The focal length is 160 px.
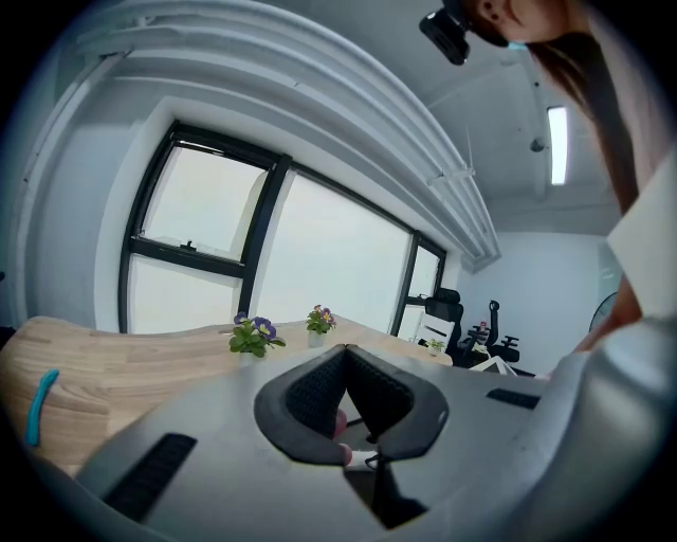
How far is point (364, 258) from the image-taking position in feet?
5.09

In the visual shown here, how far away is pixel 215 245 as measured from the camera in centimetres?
90.2

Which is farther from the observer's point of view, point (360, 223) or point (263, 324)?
point (360, 223)

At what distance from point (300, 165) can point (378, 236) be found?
3.243ft

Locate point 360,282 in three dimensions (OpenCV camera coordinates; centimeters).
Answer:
(19.8, 12.7, 155.1)

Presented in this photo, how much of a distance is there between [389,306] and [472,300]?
205.0cm

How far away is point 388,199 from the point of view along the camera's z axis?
4.346ft

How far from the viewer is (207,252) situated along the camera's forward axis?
88.0 cm

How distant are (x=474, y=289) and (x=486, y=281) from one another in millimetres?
275

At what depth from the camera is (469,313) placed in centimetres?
248.5

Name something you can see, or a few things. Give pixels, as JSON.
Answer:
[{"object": "ceiling light", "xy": [556, 145]}]

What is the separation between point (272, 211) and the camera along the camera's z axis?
100.7cm

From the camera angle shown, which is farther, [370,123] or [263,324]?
[370,123]

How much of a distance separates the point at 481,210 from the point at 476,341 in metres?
1.54

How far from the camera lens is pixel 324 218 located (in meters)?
1.29

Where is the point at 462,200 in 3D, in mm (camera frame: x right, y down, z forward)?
(1201, -673, 1266)

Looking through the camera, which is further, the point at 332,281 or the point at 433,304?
the point at 433,304

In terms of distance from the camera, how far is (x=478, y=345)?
4.822ft
